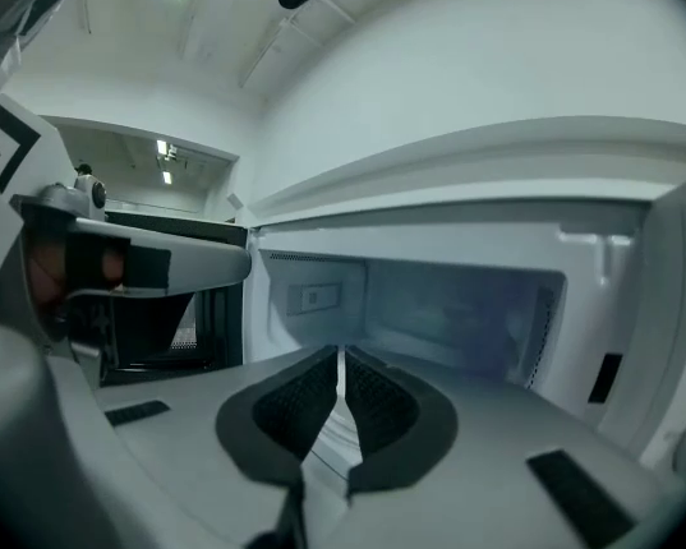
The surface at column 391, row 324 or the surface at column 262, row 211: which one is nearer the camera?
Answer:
the surface at column 391, row 324
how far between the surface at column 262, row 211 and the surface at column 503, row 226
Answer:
about 220.4 cm
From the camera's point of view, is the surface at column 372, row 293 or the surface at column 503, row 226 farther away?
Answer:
the surface at column 372, row 293
